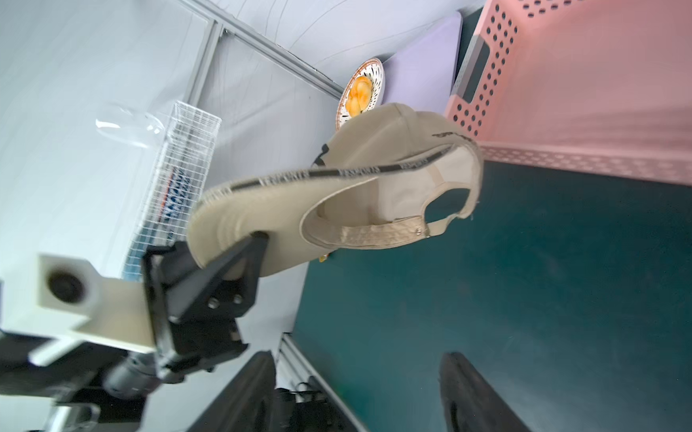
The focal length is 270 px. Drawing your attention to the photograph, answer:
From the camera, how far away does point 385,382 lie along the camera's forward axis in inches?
16.91

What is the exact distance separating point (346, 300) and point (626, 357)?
1.381ft

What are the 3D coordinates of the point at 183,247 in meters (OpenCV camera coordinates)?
(-0.123, 0.022, 0.203)

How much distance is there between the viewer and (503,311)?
1.049 feet

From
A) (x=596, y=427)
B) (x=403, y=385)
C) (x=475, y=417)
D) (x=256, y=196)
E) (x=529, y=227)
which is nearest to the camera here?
(x=475, y=417)

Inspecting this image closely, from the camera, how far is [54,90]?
1.759ft

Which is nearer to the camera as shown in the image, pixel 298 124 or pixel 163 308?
pixel 163 308

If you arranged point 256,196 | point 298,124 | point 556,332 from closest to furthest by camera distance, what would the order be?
point 256,196, point 556,332, point 298,124

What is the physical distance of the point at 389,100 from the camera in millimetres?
639

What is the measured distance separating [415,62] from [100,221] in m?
0.756

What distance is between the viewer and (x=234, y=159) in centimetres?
70.4

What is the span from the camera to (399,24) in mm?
603

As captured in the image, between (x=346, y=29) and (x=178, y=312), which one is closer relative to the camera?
(x=178, y=312)

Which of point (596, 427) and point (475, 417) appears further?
point (596, 427)

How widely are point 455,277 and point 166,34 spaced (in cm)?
79.1

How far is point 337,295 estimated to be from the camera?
59.7cm

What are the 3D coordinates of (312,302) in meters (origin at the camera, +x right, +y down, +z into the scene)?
(-0.083, 0.205, 0.672)

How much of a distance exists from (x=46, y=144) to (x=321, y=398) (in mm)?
716

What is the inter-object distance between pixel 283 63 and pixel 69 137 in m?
0.510

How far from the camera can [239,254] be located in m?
0.193

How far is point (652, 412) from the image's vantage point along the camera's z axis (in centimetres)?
21.2

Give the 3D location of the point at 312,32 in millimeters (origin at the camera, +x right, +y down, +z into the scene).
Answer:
(-86, -437, 683)

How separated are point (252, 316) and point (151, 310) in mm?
570
